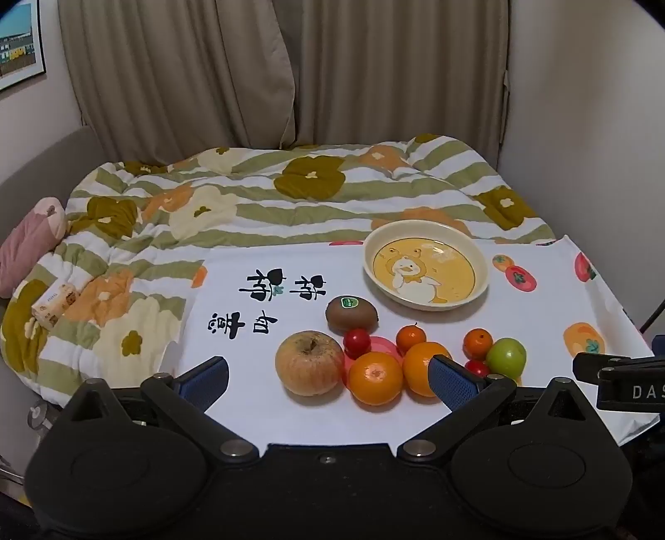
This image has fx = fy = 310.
Relative to the empty cream duck-print plate near column 426, row 265, is the reddish apple near column 310, row 362 on the left or the right in the image?
Answer: Left.
For grasp planning: is the width of the reddish apple near column 310, row 362 less than 100 millimeters? (Y/N)
Answer: Y.
Up or down in the image: which way must the empty cream duck-print plate near column 426, row 265 move to reach the reddish apple near column 310, row 362?
Answer: Down.
